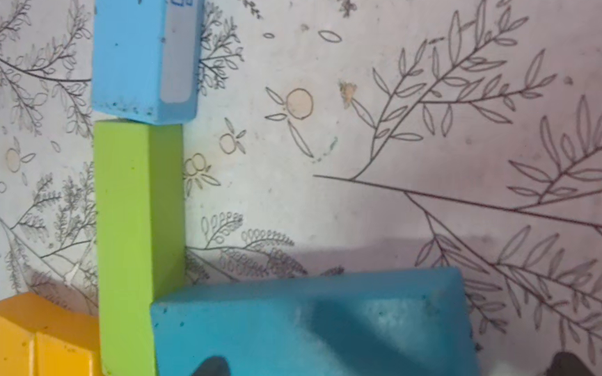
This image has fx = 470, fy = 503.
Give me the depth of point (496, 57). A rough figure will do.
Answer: Roughly 10 centimetres.
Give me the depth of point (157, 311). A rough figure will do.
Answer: Roughly 15 centimetres.
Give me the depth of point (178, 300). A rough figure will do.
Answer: Roughly 15 centimetres.
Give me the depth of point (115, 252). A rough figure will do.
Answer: Roughly 16 centimetres.
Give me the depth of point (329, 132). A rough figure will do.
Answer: Roughly 12 centimetres.
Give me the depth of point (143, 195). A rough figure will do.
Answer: Roughly 15 centimetres.
